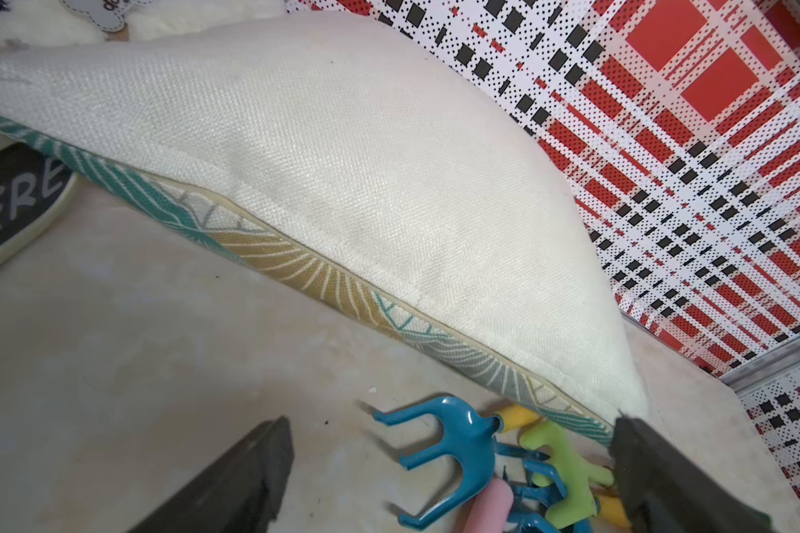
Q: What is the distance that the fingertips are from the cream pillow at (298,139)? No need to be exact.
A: 6 in.
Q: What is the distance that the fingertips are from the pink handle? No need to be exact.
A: 8 in.
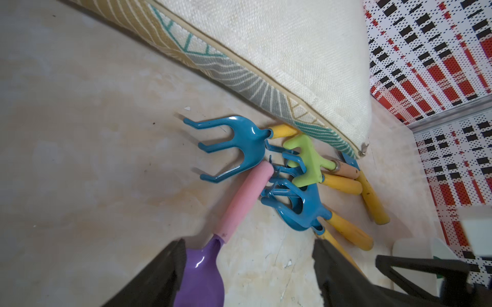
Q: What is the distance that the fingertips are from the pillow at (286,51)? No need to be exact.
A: 5 in.
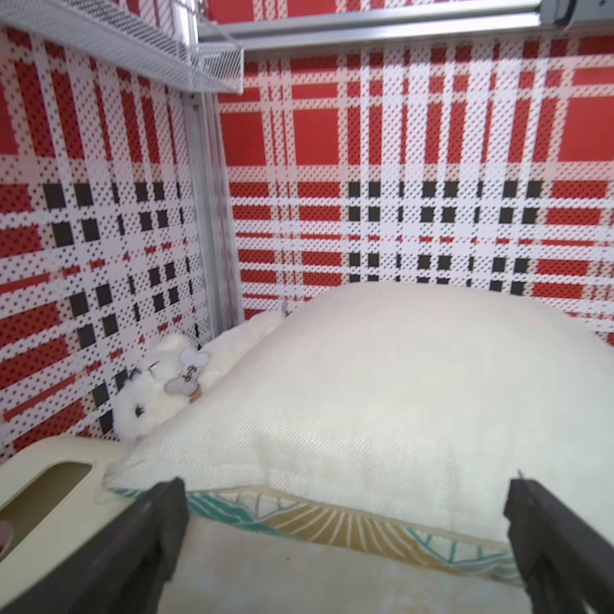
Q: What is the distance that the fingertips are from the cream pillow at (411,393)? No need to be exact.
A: 6 in.
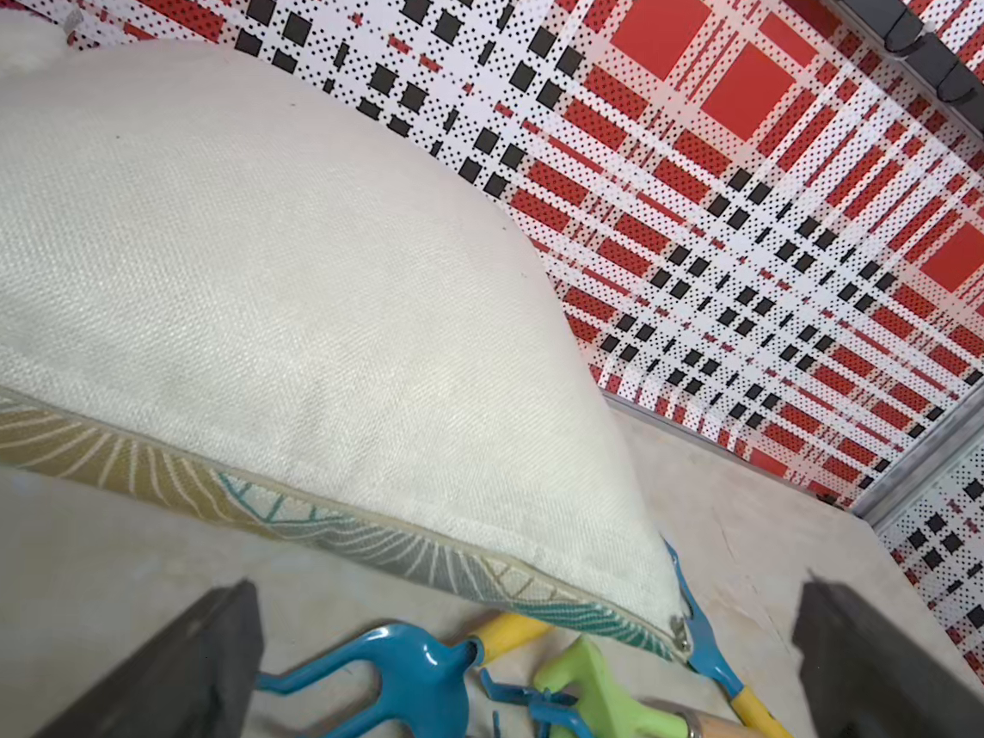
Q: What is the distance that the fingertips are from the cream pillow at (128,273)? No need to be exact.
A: 8 in.
